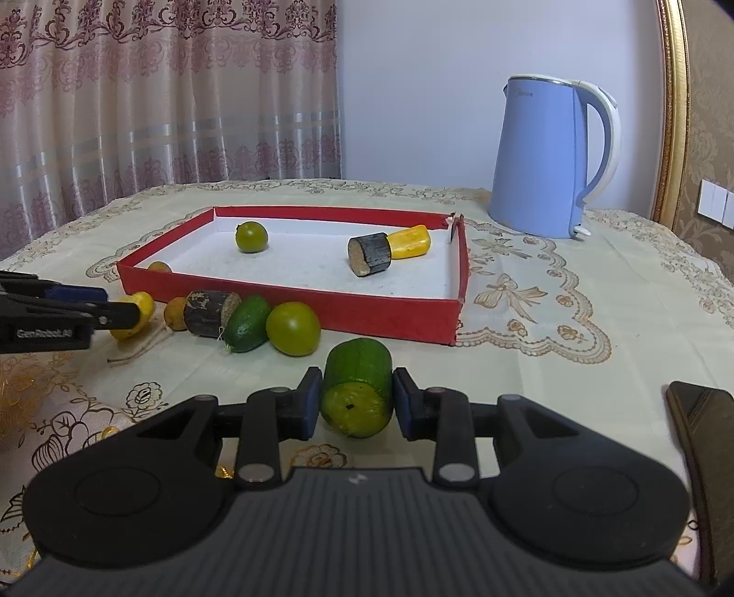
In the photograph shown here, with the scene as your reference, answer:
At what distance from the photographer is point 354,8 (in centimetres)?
107.4

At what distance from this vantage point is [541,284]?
30.5 centimetres

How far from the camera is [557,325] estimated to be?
9.58 inches

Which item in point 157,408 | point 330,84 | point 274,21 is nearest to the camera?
point 157,408

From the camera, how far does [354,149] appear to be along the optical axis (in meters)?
1.389

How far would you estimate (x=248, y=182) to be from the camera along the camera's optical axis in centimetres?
75.4

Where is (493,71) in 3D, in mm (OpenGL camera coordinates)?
(479, 762, -942)

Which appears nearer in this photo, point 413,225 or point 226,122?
point 413,225

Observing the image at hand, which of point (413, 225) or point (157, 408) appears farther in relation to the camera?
point (413, 225)

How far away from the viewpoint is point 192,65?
89.5 centimetres

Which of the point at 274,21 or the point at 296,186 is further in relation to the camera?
the point at 274,21

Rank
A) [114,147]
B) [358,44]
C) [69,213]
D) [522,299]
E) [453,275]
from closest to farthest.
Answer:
[522,299] < [453,275] < [69,213] < [114,147] < [358,44]

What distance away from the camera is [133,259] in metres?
0.299

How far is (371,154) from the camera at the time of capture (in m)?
1.356

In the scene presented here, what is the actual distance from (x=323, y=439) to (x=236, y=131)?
3.892 feet

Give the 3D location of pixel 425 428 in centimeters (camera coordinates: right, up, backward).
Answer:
(2.0, -3.9, -9.1)

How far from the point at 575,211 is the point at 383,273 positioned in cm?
31.3

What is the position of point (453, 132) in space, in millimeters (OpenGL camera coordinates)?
(359, 582, -1127)

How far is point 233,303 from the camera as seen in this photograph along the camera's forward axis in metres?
0.230

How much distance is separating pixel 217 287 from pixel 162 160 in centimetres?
95.5

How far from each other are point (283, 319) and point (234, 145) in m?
1.095

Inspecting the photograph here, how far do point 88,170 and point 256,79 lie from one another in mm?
675

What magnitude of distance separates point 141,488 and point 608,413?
229 mm
